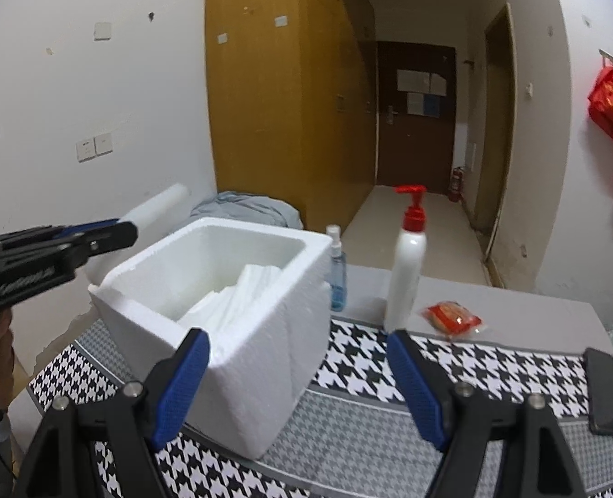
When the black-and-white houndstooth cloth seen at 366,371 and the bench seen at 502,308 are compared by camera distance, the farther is the bench.
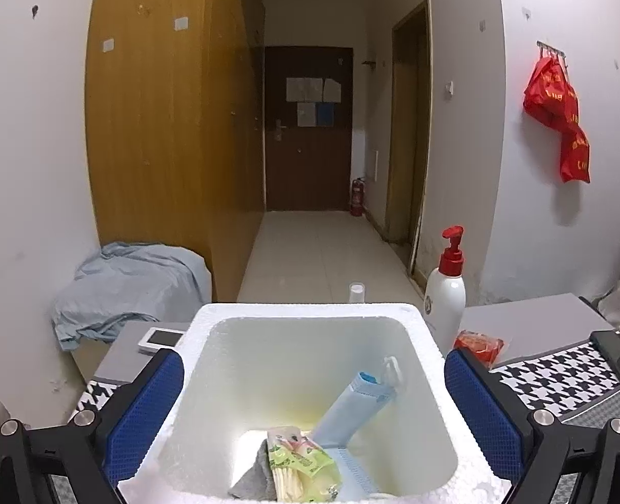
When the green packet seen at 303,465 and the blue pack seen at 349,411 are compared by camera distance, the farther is the blue pack.
